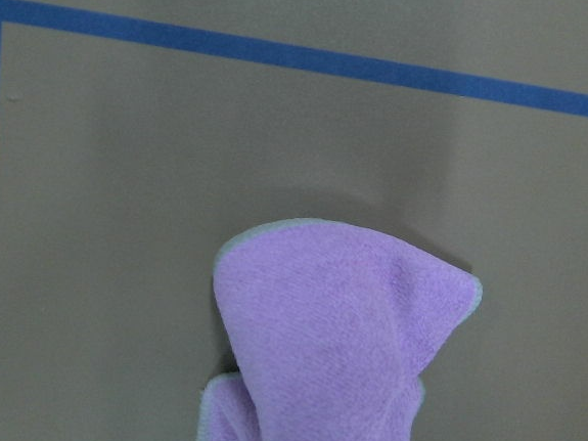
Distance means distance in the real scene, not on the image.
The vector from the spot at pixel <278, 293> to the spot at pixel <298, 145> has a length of 74 mm.
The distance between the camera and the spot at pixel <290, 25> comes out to 212 mm.
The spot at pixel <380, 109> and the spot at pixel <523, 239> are 96 mm apart.
